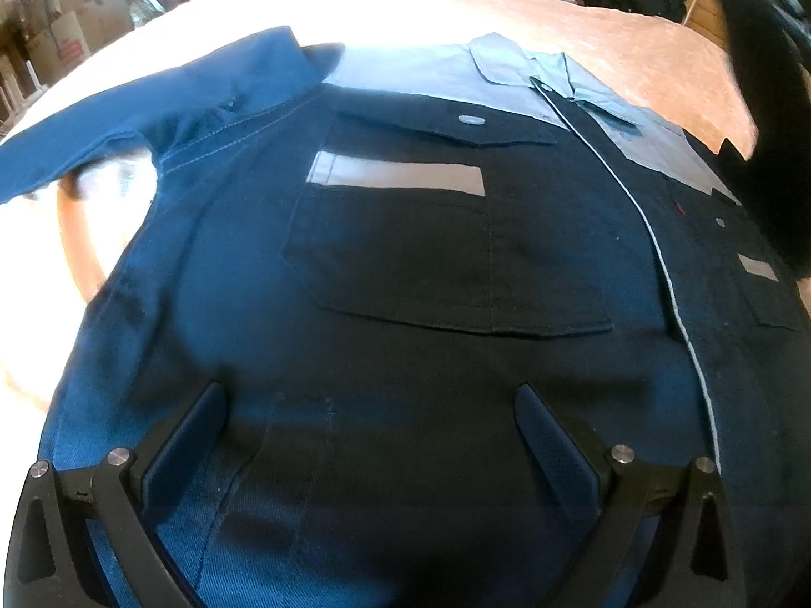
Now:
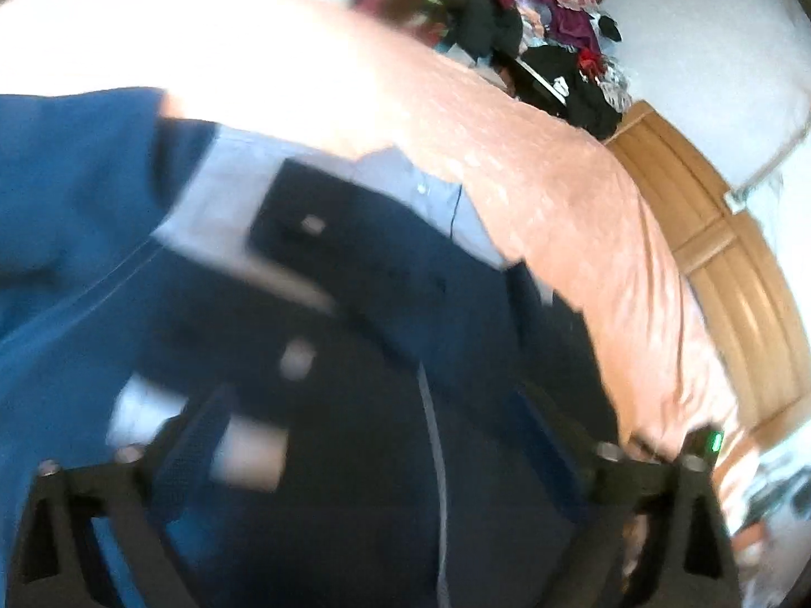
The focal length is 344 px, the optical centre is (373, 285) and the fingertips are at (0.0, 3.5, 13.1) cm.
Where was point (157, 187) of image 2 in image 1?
[313, 65]
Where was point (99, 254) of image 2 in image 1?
[273, 93]
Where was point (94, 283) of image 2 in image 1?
[274, 107]
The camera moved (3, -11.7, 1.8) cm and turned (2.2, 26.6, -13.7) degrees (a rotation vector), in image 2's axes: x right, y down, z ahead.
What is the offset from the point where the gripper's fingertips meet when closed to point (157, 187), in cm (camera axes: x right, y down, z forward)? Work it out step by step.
Same point in image 1: (313, 65)
Lens distortion: too large to triangulate
Depth: about 18.6 cm
Right of the camera: about -14.1 cm
Down from the camera: about -6.4 cm
From the fingertips = (right, down, depth) - fingertips = (-14.1, -6.4, 18.6) - (0.0, 3.5, 13.1) = (-14.1, -9.9, 5.5) cm
Between the fingers? no
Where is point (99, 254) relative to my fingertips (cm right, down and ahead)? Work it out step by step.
Same point in image 1: (273, 93)
Lens distortion: too large to triangulate
Depth: about 14.4 cm
Right of the camera: about -15.1 cm
Down from the camera: about -1.7 cm
From the fingertips = (right, down, depth) - fingertips = (-15.1, -1.7, 14.4) - (0.0, 3.5, 13.1) = (-15.1, -5.2, 1.3) cm
Between the fingers? no
